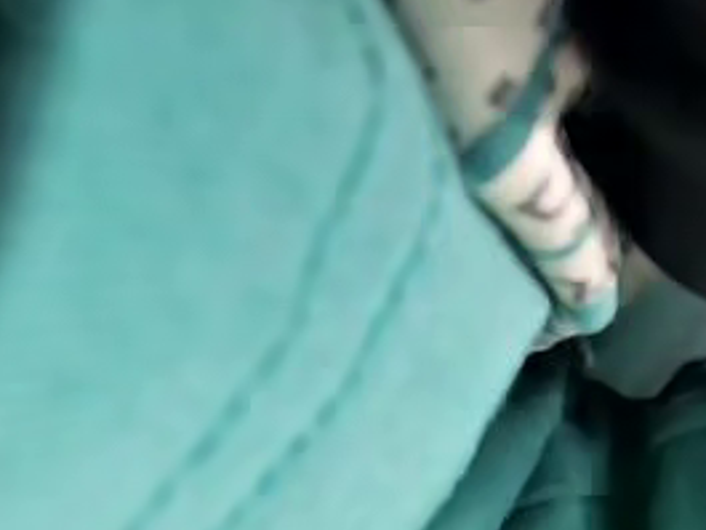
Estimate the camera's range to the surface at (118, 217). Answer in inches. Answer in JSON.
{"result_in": 1.9}

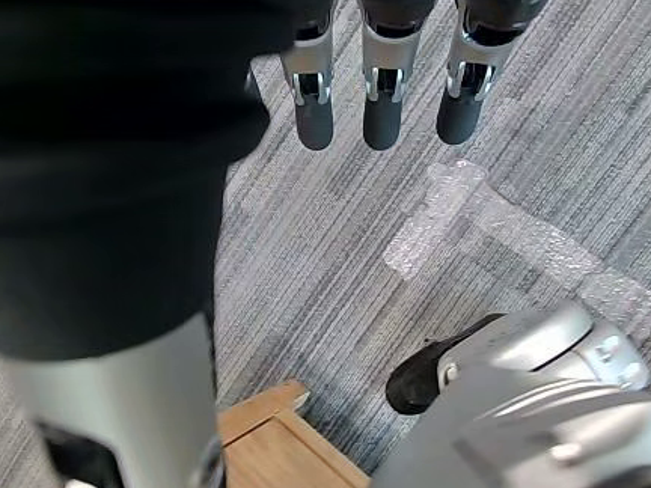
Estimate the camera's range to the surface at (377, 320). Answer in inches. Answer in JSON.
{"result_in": 26.2}

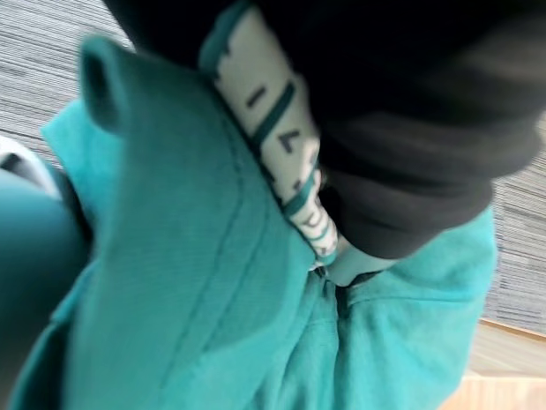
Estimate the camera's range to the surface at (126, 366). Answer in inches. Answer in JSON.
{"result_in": 2.1}

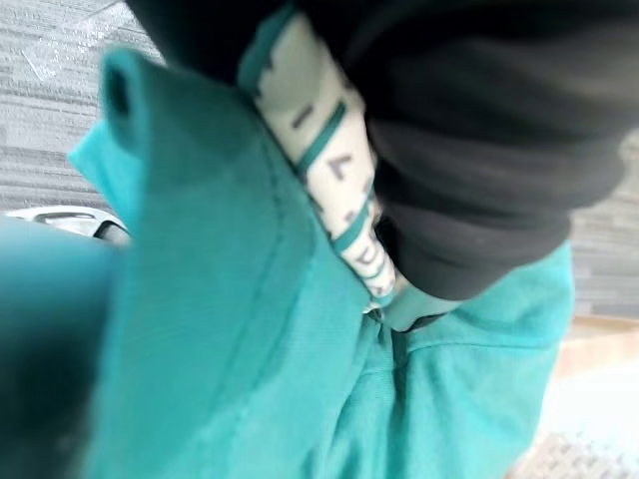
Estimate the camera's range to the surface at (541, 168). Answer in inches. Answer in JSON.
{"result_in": 2.4}

